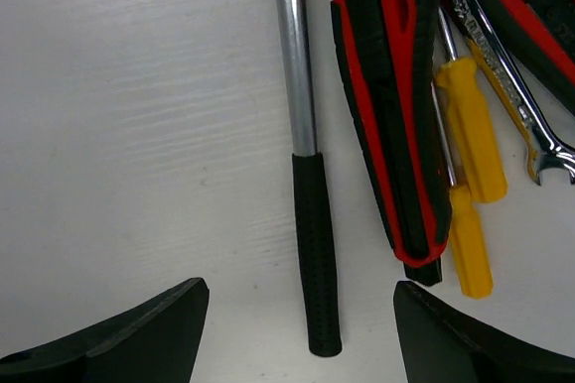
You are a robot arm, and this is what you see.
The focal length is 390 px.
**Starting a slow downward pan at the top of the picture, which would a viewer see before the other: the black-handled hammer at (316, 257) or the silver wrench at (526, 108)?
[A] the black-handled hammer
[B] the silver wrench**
B

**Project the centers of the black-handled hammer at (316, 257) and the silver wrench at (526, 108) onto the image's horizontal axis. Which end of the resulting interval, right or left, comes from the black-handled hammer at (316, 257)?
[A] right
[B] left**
B

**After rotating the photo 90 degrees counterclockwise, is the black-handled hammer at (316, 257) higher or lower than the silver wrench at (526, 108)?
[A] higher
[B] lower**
B

